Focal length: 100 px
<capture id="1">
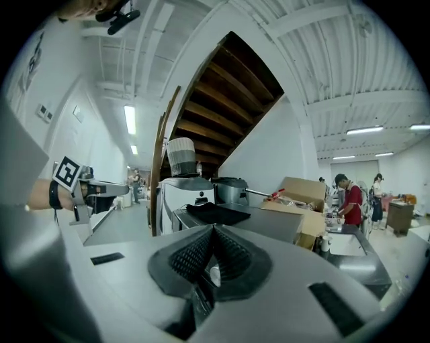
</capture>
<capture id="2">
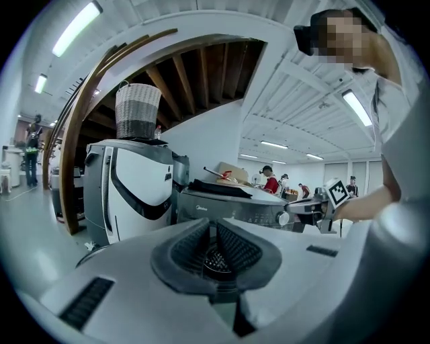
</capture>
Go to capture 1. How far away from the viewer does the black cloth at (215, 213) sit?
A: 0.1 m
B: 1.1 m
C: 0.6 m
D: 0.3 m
C
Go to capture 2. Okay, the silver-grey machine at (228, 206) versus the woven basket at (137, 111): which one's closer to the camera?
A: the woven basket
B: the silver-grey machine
B
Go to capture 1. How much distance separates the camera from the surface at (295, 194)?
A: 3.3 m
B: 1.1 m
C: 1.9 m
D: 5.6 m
B
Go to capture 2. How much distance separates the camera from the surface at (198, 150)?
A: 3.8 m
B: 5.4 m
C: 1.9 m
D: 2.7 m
C
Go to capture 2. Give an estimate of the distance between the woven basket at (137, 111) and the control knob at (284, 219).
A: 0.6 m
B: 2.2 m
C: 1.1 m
C
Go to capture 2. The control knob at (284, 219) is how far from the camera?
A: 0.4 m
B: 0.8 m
A
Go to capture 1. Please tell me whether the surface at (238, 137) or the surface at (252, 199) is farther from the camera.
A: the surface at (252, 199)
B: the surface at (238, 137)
B
